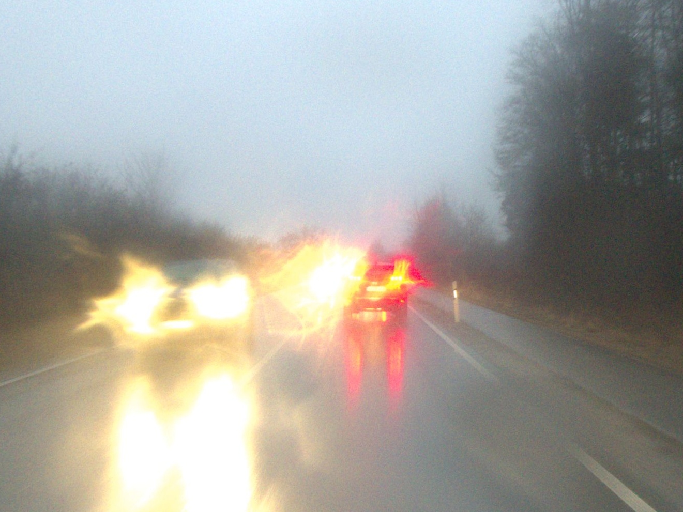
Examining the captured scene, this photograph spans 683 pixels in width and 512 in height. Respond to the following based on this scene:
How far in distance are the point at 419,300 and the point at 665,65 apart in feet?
26.4

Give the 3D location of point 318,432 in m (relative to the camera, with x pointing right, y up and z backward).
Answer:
(-0.21, -1.51, -7.48)

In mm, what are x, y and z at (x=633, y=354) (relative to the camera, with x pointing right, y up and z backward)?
(5716, -1833, -16099)

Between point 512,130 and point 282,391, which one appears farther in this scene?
point 512,130

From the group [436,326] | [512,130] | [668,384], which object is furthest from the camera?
[512,130]

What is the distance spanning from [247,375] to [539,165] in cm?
2246

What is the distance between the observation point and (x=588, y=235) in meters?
36.8

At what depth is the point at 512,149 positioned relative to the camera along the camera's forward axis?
3429 centimetres

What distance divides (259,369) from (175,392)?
12.3 feet

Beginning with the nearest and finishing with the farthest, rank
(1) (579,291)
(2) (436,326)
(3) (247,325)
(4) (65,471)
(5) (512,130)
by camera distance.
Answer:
(4) (65,471), (3) (247,325), (2) (436,326), (5) (512,130), (1) (579,291)

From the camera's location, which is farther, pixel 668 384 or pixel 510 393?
pixel 668 384

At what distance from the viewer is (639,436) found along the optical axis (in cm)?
803

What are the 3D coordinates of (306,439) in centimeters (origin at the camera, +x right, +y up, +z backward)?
(-30, -152, -724)

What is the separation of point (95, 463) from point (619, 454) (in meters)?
4.20

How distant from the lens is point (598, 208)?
31.0 metres

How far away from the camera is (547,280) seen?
186 ft

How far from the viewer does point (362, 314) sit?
21.7 metres

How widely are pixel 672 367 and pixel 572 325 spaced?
10.2 m

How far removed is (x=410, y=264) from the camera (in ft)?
70.9

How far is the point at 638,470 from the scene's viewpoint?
643 centimetres

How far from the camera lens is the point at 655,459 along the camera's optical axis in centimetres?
712

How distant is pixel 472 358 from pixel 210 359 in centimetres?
496

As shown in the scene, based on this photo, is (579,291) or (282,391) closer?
(282,391)
